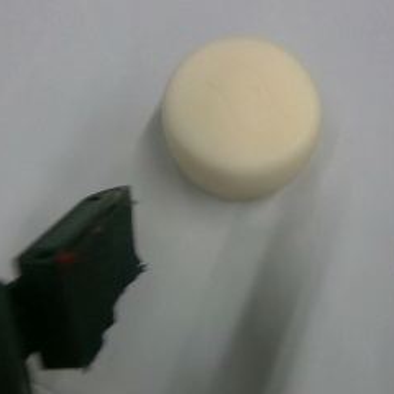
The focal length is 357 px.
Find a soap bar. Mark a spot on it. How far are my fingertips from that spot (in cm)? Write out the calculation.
Where the fingertips would meet: pixel (270, 217), depth ≈ 11.2 cm
Soap bar: pixel (241, 115), depth ≈ 13.5 cm
Ahead = object depth - fingertip depth = 13.5 - 11.2 = 2.3 cm
Right of the fingertips ≈ -0.9 cm
Down from the fingertips ≈ -3.7 cm
Straight-line distance = √(ahead² + right² + down²) = √(2.3² + (-0.9)² + (-3.7)²) = 4.4 cm
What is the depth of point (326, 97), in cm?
18.2
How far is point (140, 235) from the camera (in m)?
0.157
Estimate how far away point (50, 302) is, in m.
0.066
